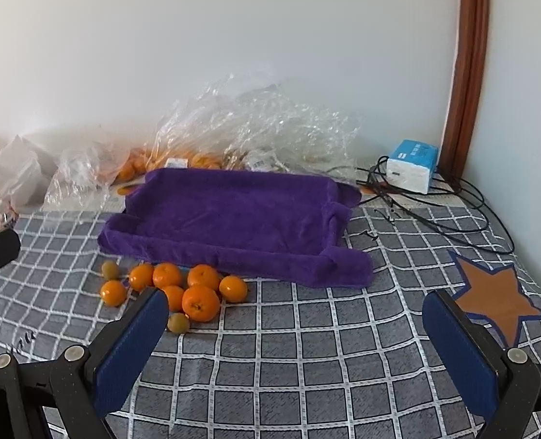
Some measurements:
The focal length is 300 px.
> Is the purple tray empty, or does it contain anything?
The purple tray is empty.
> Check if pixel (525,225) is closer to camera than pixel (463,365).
no
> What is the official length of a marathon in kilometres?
A marathon is officially 42.195 kilometres long.
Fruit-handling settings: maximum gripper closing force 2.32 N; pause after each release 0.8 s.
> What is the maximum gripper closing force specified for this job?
The maximum gripper closing force is 2.32 N.
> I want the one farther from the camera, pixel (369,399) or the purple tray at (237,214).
the purple tray at (237,214)
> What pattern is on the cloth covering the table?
A grid of light lines
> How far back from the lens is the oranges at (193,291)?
31.3 cm
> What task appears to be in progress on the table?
Gathering or sorting fruit
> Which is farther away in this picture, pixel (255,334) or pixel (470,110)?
pixel (470,110)
